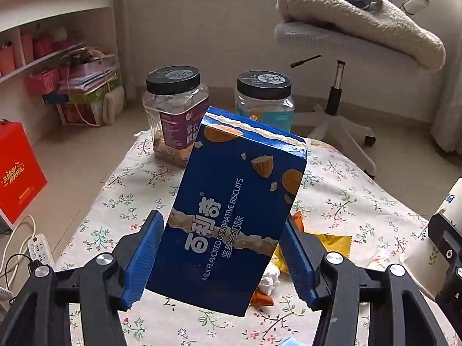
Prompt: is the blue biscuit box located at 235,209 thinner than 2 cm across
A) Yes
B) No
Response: B) No

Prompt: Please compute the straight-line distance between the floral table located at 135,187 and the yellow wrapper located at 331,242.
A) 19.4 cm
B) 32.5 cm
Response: B) 32.5 cm

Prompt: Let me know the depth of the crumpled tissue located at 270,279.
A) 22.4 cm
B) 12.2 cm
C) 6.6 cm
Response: A) 22.4 cm

